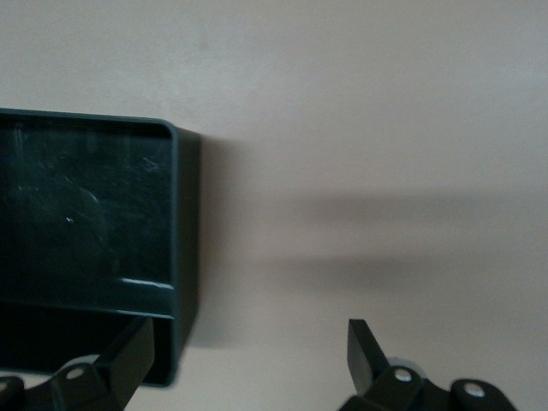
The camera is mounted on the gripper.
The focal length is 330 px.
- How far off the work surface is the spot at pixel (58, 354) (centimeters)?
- 8.5 cm
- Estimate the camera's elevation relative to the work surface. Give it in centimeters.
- 35.7 cm
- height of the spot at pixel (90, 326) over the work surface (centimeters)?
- 4.1 cm
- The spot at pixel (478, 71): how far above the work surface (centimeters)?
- 0.0 cm
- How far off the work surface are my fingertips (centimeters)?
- 20.8 cm
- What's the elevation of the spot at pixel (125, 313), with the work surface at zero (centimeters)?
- 1.6 cm
